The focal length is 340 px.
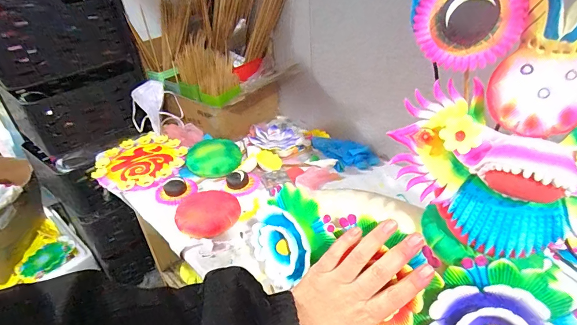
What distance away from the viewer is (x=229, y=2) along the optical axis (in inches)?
31.76

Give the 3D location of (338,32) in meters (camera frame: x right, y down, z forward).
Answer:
(0.103, -0.266, 0.702)

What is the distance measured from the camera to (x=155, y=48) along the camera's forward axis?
91.0cm

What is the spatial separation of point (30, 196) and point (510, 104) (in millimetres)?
1211

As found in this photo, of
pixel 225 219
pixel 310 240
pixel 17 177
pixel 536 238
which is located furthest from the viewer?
pixel 17 177

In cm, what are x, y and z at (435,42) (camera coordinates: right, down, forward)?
(12.4, -10.1, 28.8)

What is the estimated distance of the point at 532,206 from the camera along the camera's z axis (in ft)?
0.953

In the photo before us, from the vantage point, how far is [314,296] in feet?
1.060

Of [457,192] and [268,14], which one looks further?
[268,14]

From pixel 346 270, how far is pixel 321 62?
0.552 meters

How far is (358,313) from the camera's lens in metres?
0.307

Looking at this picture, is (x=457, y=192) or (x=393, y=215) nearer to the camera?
(x=457, y=192)

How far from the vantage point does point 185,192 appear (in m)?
0.676

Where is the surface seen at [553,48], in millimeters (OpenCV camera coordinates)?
(197, -85, 255)

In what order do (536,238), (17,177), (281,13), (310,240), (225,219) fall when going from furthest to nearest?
(17,177) → (281,13) → (225,219) → (310,240) → (536,238)

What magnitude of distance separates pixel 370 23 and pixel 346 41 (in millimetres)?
68

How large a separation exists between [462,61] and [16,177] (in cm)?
128.0

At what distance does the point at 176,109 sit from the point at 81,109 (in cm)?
20.4

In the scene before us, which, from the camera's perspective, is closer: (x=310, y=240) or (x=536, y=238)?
(x=536, y=238)

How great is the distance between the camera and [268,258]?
410 mm

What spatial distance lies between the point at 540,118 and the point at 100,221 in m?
0.983

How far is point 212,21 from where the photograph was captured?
0.840m

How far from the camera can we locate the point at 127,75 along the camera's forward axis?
0.818 meters
